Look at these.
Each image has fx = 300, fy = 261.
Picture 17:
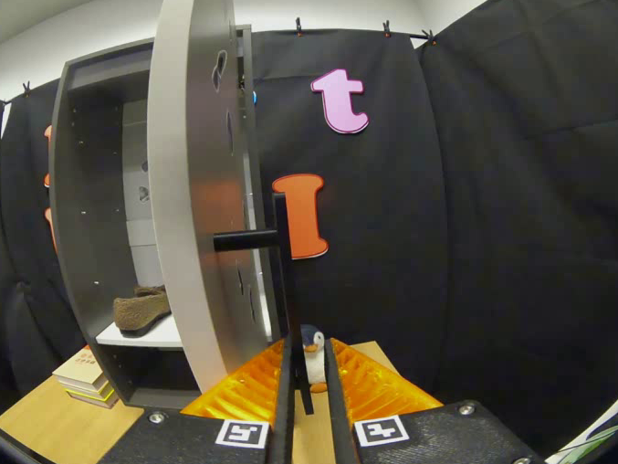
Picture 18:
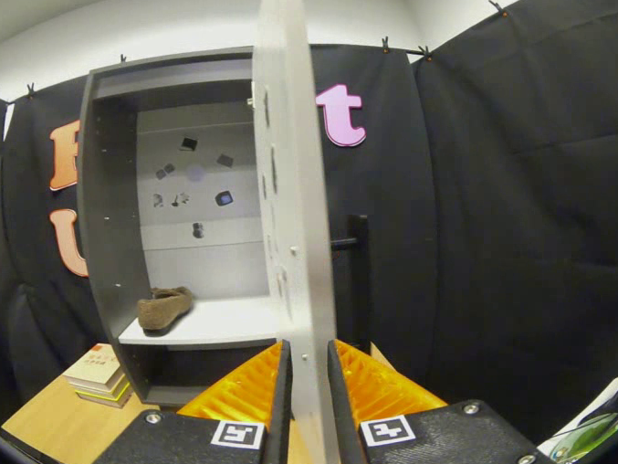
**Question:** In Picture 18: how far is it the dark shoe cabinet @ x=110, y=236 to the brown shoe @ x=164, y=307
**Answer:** roughly 0.210 m

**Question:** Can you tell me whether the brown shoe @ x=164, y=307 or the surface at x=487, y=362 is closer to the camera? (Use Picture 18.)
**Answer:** the brown shoe @ x=164, y=307

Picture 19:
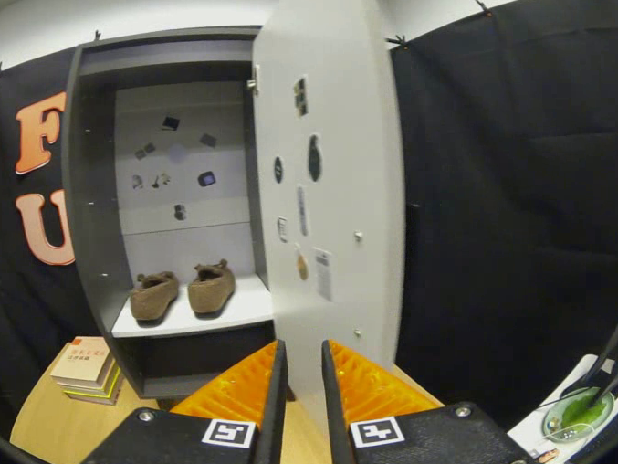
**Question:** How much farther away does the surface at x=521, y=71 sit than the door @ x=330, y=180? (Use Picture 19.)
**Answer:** roughly 0.455 m

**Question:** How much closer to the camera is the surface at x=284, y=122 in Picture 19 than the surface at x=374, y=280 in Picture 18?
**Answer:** 0.800 m

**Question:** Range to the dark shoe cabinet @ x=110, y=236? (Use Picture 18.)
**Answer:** roughly 0.541 m

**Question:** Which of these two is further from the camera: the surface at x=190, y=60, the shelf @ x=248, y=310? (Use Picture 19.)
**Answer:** the shelf @ x=248, y=310

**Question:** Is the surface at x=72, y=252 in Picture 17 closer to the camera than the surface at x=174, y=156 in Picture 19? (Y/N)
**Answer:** Y

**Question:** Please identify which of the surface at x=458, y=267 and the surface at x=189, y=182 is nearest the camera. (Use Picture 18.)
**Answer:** the surface at x=189, y=182

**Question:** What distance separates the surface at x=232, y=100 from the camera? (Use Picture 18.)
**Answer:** roughly 0.734 m

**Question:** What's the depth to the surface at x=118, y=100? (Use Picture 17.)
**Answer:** roughly 0.586 m

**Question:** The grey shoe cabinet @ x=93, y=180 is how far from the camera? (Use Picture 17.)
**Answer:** roughly 0.516 m

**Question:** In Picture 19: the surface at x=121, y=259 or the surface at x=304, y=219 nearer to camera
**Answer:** the surface at x=304, y=219

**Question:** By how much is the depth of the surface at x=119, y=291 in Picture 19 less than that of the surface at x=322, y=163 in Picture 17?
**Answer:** 0.436 m

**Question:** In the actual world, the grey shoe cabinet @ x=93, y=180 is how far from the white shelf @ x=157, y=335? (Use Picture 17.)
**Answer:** roughly 0.395 m

